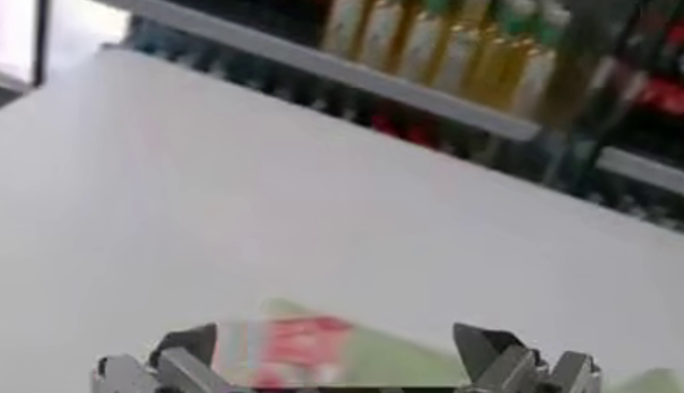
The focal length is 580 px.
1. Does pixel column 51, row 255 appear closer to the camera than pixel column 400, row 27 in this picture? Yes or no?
Yes
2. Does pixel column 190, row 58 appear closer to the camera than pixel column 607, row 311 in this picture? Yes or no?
No
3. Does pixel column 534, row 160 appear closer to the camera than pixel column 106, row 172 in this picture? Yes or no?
No
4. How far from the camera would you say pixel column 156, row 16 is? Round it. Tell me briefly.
Estimated at 104cm.
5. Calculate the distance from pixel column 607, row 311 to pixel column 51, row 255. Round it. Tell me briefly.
Roughly 41cm in a straight line.
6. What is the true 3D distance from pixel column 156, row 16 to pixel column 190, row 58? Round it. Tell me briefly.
approx 16cm
